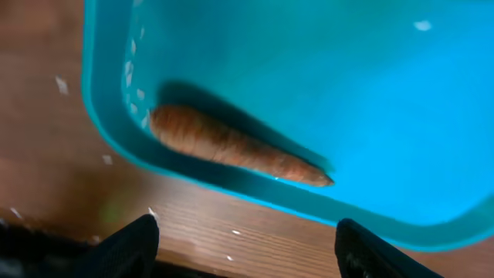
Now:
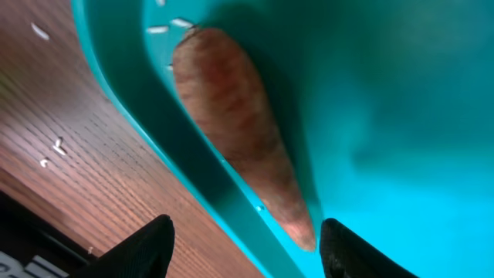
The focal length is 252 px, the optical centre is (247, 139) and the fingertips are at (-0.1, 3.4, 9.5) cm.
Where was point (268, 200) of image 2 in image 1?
[256, 167]
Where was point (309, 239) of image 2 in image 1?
[313, 175]
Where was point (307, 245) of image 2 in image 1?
[317, 181]
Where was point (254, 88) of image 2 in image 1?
[191, 117]
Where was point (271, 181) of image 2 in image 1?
[243, 154]
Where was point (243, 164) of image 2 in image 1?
[219, 156]
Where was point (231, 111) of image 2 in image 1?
[186, 135]
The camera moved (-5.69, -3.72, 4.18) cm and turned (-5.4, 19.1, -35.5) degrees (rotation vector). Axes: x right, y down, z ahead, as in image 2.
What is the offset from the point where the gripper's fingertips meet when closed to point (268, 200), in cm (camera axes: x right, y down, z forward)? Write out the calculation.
In image 1: (256, 167)
Lens distortion: small
Corrected for the turn = (256, 167) rotated by (5.4, -19.1, 35.5) degrees = (164, 119)
Disparity in x = 164 - 268 = -104 px
Pixels from centre = 164 - 247 = -83 px
Depth = (focal length * move right - pixels from centre * move ahead) / disparity = (252 * (-5.69) - (-83) * 4.18) / (-104) = (-1433.88 - (-346.94)) / (-104) = -1086.94 / (-104) = 10.5 cm
Right of the camera = (x - centre x) * depth / focal length = (268 - 247) * 10.5 / 252 = 0.9 cm
Down from the camera = (y - centre y) * depth / focal length = (200 - 139) * 10.5 / 252 = 2.5 cm
Offset = (right, down, depth) - fingertips = (0.9, 2.5, 10.5) - (-0.1, 3.4, 9.5) = (1.0, -0.9, 1.0) cm
Between the fingers? maybe
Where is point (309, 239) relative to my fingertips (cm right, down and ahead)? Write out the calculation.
In image 1: (313, 175)
Lens distortion: small
Corrected for the turn = (313, 175) rotated by (5.4, -19.1, 35.5) degrees = (207, 157)
Disparity in x = 207 - 309 = -102 px
Pixels from centre = 207 - 247 = -40 px
Depth = (focal length * move right - pixels from centre * move ahead) / disparity = (252 * (-5.69) - (-40) * 4.18) / (-102) = (-1433.88 - (-167.2)) / (-102) = -1266.68 / (-102) = 12.4 cm
Right of the camera = (x - centre x) * depth / focal length = (309 - 247) * 12.4 / 252 = 3.1 cm
Down from the camera = (y - centre y) * depth / focal length = (239 - 139) * 12.4 / 252 = 4.9 cm
Offset = (right, down, depth) - fingertips = (3.1, 4.9, 12.4) - (-0.1, 3.4, 9.5) = (3.2, 1.5, 2.9) cm
Between the fingers? no
